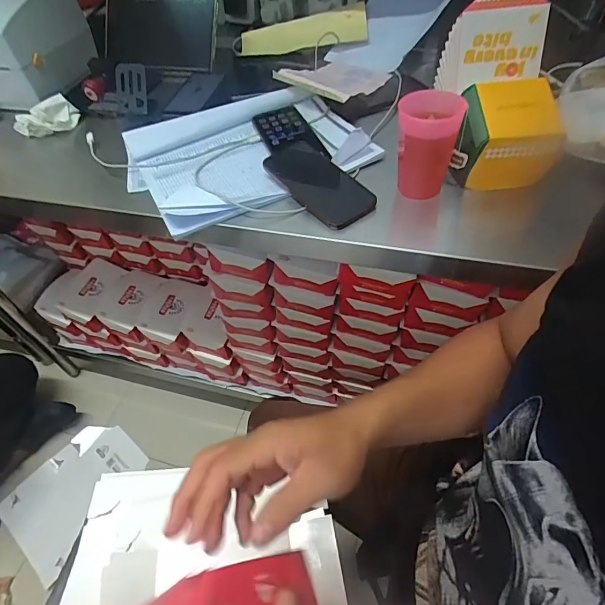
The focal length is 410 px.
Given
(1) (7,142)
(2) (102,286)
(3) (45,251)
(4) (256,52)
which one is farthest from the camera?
(3) (45,251)

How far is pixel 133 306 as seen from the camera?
1035 millimetres

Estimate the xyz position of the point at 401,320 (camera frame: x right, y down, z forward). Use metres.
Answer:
(0.176, 0.032, 0.725)

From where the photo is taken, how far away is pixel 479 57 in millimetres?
539

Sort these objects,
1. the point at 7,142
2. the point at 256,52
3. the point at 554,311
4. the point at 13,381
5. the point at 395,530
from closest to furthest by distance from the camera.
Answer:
1. the point at 554,311
2. the point at 395,530
3. the point at 7,142
4. the point at 256,52
5. the point at 13,381

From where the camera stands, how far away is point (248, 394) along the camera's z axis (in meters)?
1.114

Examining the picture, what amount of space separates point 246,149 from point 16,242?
47.70 inches

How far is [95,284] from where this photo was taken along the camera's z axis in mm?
1082

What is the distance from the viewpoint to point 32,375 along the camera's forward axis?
121.7 centimetres

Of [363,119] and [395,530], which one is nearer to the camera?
[395,530]

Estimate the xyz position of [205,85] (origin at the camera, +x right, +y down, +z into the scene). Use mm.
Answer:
(-182, -405, 759)

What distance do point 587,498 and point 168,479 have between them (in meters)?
0.532

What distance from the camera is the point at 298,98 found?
26.75 inches

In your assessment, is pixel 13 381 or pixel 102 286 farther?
pixel 13 381

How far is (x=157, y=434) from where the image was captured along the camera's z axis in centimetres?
122.5

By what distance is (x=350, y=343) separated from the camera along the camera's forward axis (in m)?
0.821

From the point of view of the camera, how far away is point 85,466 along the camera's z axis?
1.163 m

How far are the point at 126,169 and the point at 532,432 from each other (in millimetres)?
621

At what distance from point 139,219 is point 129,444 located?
0.878 metres

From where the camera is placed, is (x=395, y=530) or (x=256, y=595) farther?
(x=395, y=530)

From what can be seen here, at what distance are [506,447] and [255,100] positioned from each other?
2.039 ft

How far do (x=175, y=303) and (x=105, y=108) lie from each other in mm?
463

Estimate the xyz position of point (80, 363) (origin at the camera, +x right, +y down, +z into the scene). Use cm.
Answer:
(-71.8, 19.8, 131.5)
